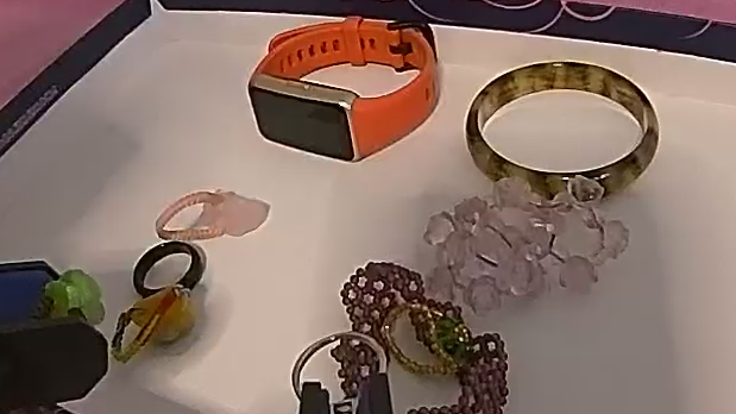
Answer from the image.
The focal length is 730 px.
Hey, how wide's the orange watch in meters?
0.063 meters.
